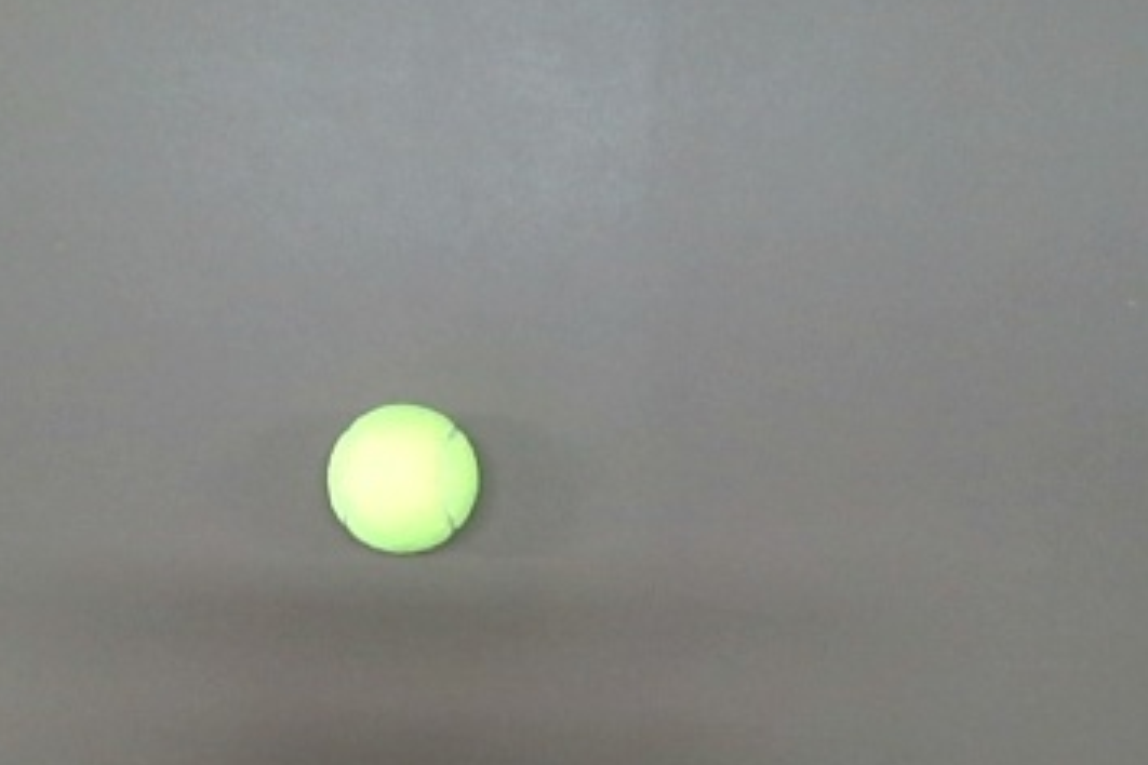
What gripper opening do I need for the tennis ball? [inches] Answer: Around 2.5 in, I'd say.
Camera distance of the tennis ball? [inches] Answer: 21.1 in, roughly.
